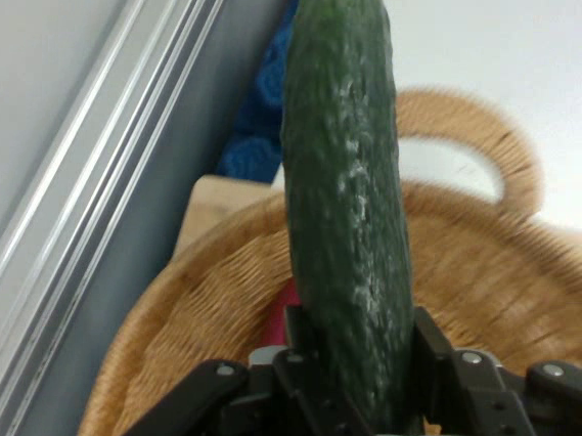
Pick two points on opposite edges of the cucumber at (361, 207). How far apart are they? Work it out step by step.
Real size ≈ 3.0 cm
Opposite edges: (288, 214), (401, 204)
Size in the image = √((401 − 288)² + (214 − 204)²) = 113 px
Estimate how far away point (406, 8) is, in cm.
45.1
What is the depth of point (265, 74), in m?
0.689
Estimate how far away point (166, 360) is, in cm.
33.4
